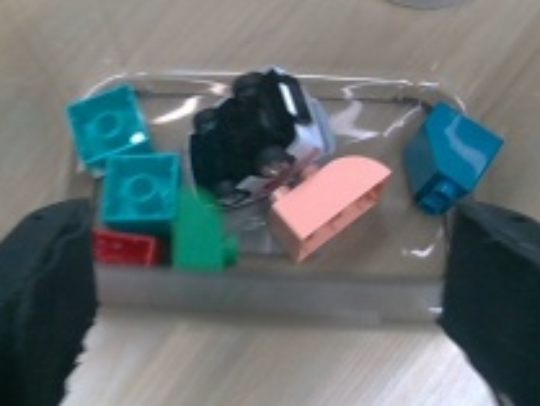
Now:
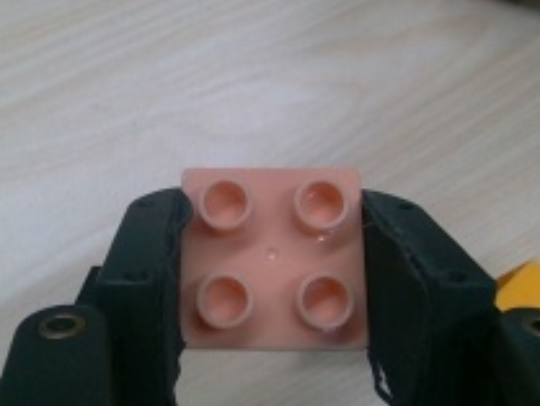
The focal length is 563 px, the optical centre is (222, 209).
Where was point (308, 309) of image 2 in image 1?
out of view
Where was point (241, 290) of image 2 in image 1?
out of view
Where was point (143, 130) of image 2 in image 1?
out of view
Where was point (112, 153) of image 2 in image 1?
out of view
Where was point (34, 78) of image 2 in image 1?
out of view
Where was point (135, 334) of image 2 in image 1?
on the gripper
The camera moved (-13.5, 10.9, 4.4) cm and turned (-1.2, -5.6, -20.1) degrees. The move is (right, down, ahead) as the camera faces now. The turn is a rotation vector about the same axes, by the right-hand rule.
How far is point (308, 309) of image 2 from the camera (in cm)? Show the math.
Same point in image 1: out of view, so can't triangulate
Estimated depth ≈ 10.2 cm
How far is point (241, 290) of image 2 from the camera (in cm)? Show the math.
Same point in image 1: out of view, so can't triangulate
Estimated depth ≈ 9.9 cm
